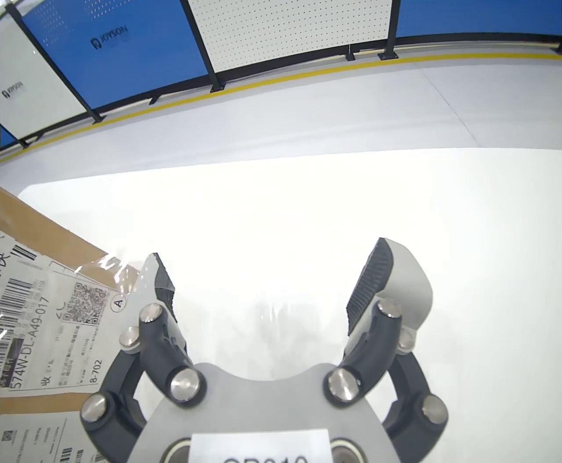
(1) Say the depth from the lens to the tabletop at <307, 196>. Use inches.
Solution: 10 inches
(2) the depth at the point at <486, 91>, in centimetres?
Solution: 120 centimetres
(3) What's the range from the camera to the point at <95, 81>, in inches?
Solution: 72 inches
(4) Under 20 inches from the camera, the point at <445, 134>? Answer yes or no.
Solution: no
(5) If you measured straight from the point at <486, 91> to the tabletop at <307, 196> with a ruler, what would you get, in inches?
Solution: 74 inches
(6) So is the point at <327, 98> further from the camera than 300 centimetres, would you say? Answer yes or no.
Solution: no
